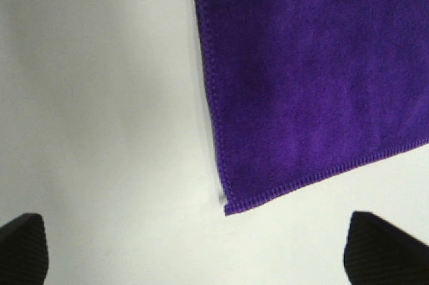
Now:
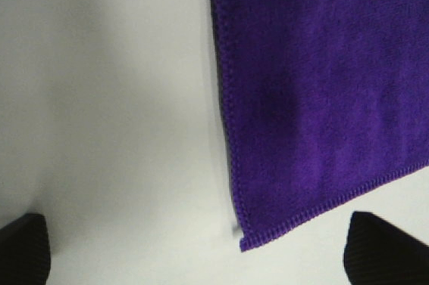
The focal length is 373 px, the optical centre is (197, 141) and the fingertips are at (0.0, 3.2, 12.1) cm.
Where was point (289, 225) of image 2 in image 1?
[268, 196]
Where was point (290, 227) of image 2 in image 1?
[270, 197]
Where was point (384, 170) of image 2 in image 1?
[358, 153]
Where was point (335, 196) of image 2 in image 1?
[311, 173]
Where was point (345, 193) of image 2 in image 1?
[321, 172]
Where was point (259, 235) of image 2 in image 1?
[241, 202]
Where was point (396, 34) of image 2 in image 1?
[362, 32]
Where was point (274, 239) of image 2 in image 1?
[255, 207]
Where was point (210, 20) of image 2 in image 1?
[195, 18]
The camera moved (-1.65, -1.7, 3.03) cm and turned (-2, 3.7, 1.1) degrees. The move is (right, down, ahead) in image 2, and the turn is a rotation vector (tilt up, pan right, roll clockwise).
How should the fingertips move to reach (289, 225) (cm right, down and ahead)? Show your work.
In image 1: (268, 196)
Lens distortion: small
Without the rotation = (268, 196) rotated by (2, -3.7, -1.1) degrees = (244, 181)
Disparity in x = 244 - 289 = -45 px
Pixels from centre = 244 - 197 = 47 px
Depth = (focal length * move right - pixels from centre * move ahead) / disparity = (373 * (-1.65) - 47 * 3.03) / (-45) = (-615.45 - 142.41) / (-45) = -757.86 / (-45) = 16.8 cm
Right of the camera = (x - centre x) * depth / focal length = (289 - 197) * 16.8 / 373 = 4.1 cm
Down from the camera = (y - centre y) * depth / focal length = (225 - 141) * 16.8 / 373 = 3.8 cm
From the fingertips = (right, down, depth) - fingertips = (4.1, 3.8, 16.8) - (0.0, 3.2, 12.1) = (4.1, 0.6, 4.7) cm
Between the fingers? no
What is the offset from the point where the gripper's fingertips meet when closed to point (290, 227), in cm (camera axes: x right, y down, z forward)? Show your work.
In image 1: (270, 197)
Lens distortion: small
Without the rotation = (270, 197) rotated by (2, -3.7, -1.1) degrees = (246, 182)
Disparity in y = 182 - 227 = -45 px
Pixels from centre = 182 - 141 = 41 px
Depth = (focal length * move down - pixels from centre * move ahead) / disparity = (373 * (-1.7) - 41 * 3.03) / (-45) = (-634.1 - 124.23) / (-45) = -758.33 / (-45) = 16.9 cm
Right of the camera = (x - centre x) * depth / focal length = (290 - 197) * 16.9 / 373 = 4.2 cm
Down from the camera = (y - centre y) * depth / focal length = (227 - 141) * 16.9 / 373 = 3.9 cm
From the fingertips = (right, down, depth) - fingertips = (4.2, 3.9, 16.9) - (0.0, 3.2, 12.1) = (4.2, 0.7, 4.8) cm
Between the fingers? no
